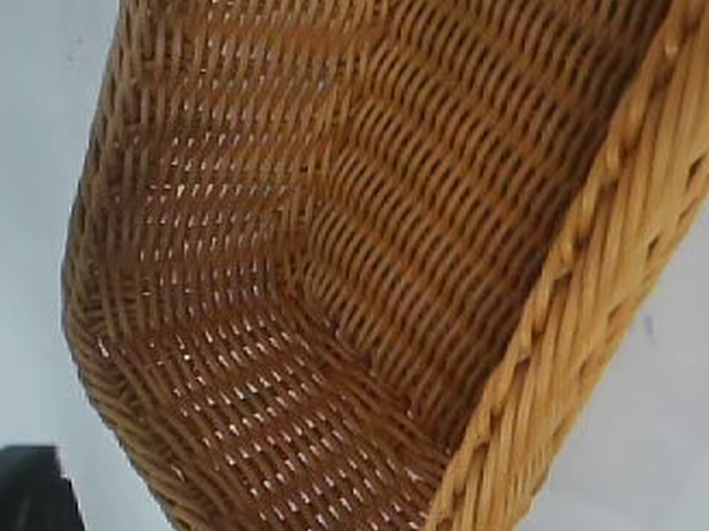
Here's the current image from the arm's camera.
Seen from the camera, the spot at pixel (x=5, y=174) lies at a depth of 58.8 cm.
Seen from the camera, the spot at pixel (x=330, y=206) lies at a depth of 39.0 cm.
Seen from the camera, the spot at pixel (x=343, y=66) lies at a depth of 36.8 cm.
